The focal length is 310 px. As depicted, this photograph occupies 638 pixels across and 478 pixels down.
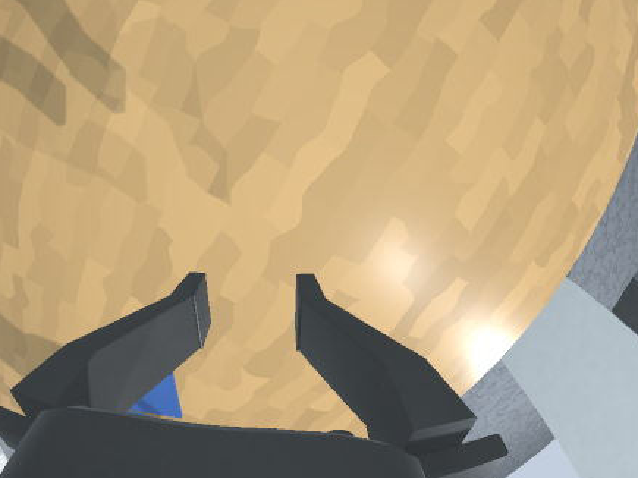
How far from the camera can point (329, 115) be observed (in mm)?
131

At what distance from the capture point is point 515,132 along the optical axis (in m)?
0.14

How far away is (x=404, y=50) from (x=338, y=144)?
0.182 feet

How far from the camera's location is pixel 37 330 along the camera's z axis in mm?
154

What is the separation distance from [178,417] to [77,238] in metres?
0.15

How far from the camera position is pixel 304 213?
0.15 m

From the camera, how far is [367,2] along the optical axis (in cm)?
11.2

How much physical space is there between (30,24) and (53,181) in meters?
0.09

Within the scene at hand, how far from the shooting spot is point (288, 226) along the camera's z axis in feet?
0.49

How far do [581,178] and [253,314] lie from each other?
0.24 m

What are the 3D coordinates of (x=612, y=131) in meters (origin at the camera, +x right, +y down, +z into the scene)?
(0.225, -0.076, 0.154)

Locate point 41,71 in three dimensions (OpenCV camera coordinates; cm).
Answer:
(-13.7, -8.6, 9.6)

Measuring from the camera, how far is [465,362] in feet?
0.69

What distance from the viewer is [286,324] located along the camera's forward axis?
172 millimetres

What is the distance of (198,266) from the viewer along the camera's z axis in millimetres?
151

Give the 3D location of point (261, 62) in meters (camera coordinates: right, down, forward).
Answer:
(-0.023, -0.076, 0.118)

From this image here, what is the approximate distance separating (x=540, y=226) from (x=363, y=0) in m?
0.17

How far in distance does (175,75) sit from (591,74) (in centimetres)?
25.5
